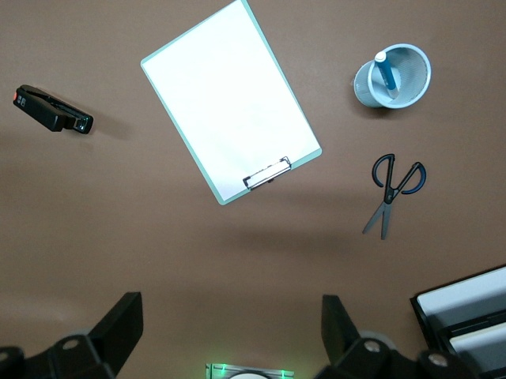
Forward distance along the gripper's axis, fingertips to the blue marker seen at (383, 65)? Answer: 29.4 centimeters
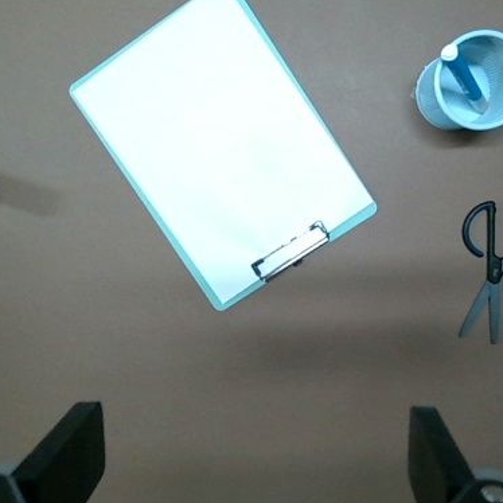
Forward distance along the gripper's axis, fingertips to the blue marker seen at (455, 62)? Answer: 32.2 centimeters
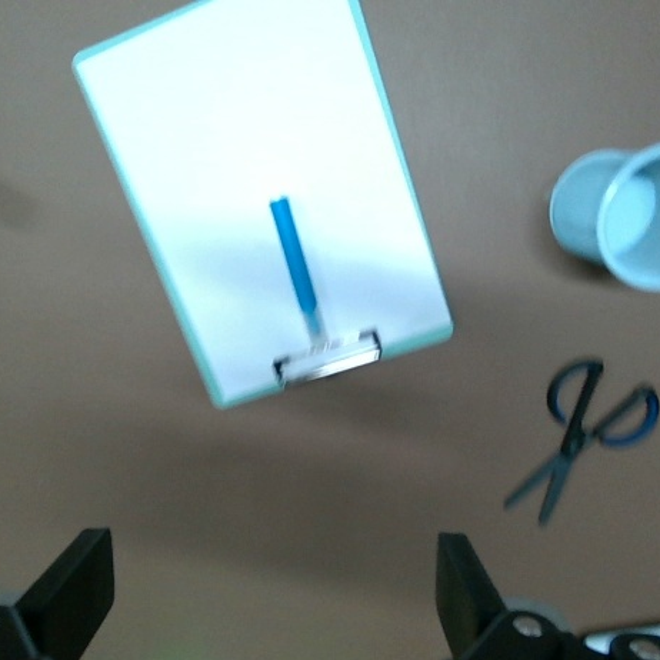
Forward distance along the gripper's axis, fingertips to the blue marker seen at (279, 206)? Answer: 29.5 centimeters
